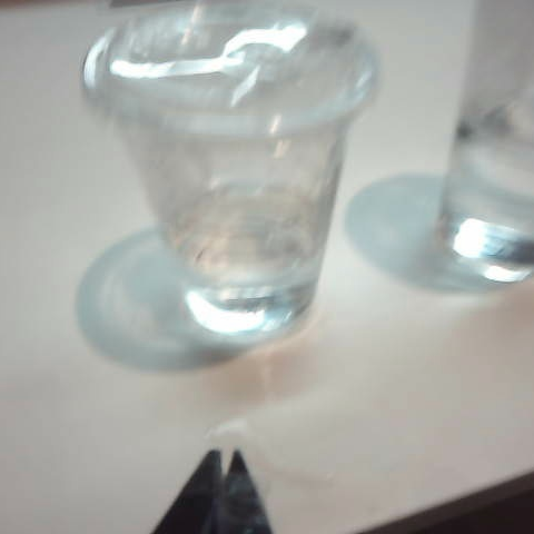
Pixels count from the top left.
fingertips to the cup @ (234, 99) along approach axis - 10cm.
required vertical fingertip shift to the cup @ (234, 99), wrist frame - 5cm up.
